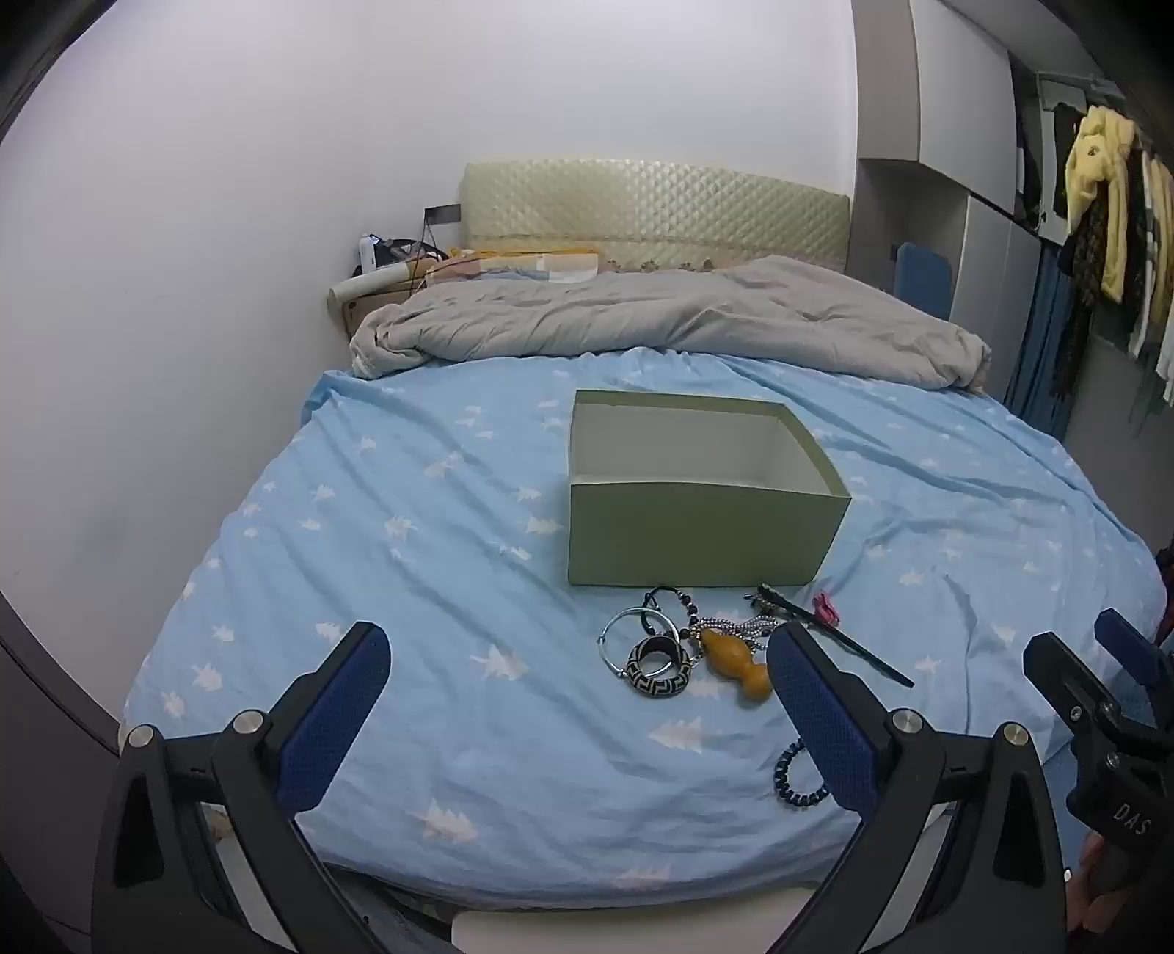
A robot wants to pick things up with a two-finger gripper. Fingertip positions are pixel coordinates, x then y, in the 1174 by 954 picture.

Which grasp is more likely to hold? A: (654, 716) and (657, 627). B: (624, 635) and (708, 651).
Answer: A

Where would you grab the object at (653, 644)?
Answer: [[615, 658], [702, 679]]

